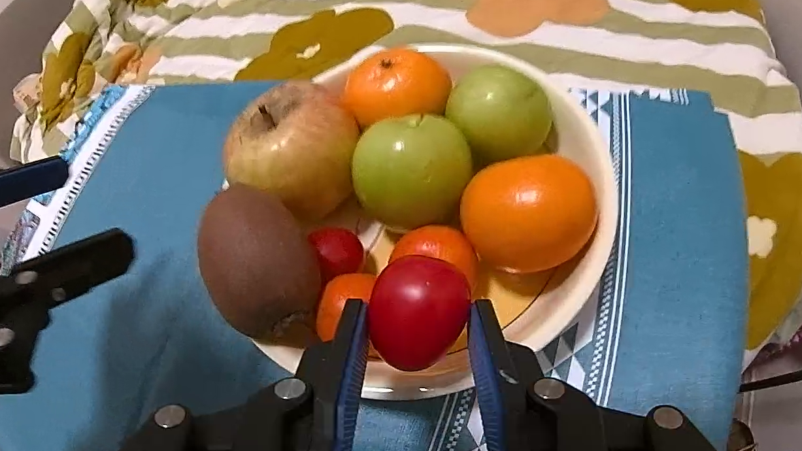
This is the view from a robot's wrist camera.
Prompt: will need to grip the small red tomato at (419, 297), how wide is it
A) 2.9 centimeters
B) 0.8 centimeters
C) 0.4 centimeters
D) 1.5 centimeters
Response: A)

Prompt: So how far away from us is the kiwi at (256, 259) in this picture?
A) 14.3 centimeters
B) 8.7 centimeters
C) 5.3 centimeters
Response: A)

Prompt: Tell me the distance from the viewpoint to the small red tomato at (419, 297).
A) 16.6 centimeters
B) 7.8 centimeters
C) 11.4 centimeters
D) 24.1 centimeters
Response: C)

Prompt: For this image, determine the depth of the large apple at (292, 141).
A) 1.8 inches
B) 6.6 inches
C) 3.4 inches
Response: B)

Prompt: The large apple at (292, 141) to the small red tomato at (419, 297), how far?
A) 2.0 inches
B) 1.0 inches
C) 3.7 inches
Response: C)

